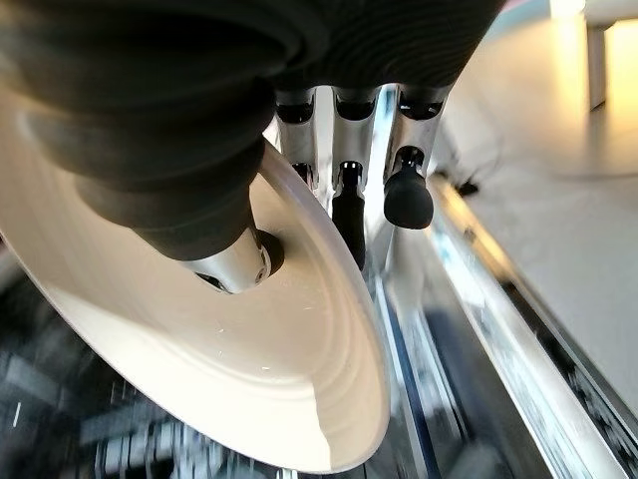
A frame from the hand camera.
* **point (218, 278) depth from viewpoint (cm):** 9.1
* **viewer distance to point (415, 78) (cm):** 8.1
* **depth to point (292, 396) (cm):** 17.7
